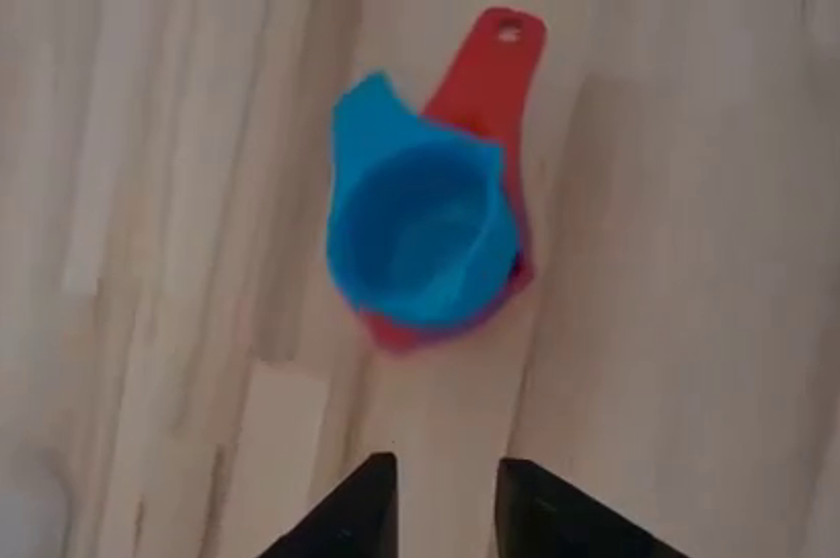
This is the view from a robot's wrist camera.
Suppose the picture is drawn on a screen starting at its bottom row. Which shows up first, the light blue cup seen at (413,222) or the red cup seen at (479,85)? the light blue cup
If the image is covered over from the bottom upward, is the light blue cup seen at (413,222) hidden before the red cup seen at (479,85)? yes
